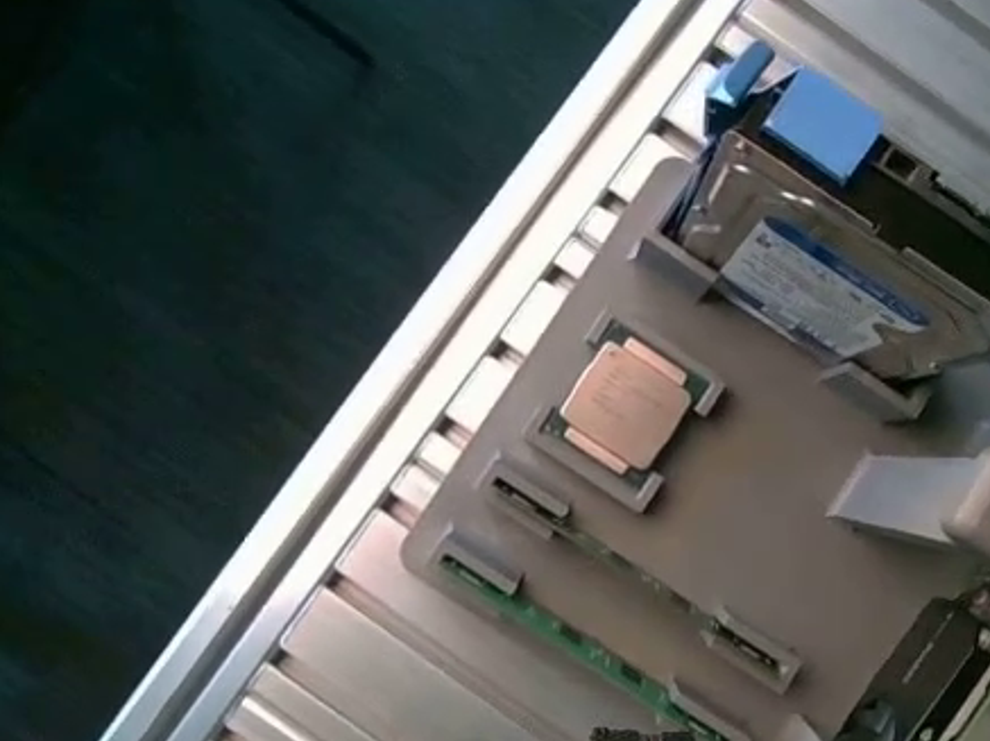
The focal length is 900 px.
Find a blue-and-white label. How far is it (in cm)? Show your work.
Pixel: (791, 279)
Opposite edges: (744, 246), (880, 340)
Apparent size = sqrt((880 - 744)^2 + (340 - 246)^2) = 165 px
Real size: about 5.7 cm
Depth = focal length * real size / apparent size = 900 * 5.7 / 165 = 31.1 cm
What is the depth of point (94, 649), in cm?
118.7
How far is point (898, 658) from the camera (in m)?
0.34
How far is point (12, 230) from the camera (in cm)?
122.2
